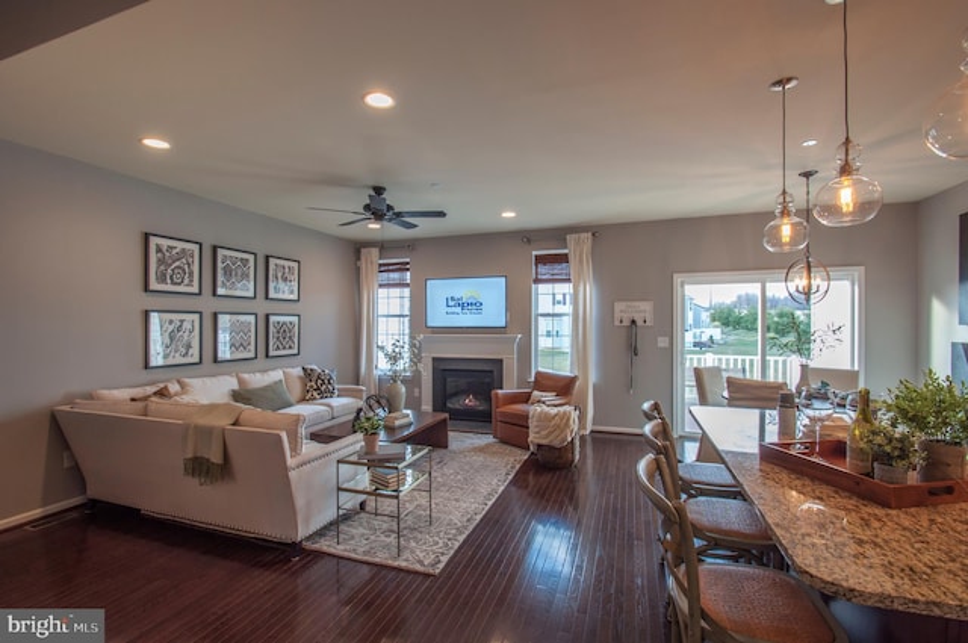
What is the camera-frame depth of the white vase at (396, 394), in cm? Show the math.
Opposite edges: (396, 380), (396, 412)
Actual span parallel to the image plane ≈ 33.9 cm
Span in pixels = 412 - 380 = 32 px
Focal length ≈ 440 px
Depth = focal length × actual span / span in pixels = 440 × 33.9 / 32 = 466.1 cm
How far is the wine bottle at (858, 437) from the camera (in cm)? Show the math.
Opposite edges: (861, 387), (859, 474)
Actual span parallel to the image plane ≈ 29.0 cm
Span in pixels = √((861 - 859)² + (474 - 387)²) = 87 px
Depth = focal length × actual span / span in pixels = 440 × 29.0 / 87 = 146.7 cm
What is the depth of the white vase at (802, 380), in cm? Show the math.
Opposite edges: (806, 362), (799, 395)
Actual span parallel to the image plane ≈ 27.3 cm
Span in pixels = √((806 - 799)² + (395 - 362)²) = 34 px
Depth = focal length × actual span / span in pixels = 440 × 27.3 / 34 = 353.3 cm
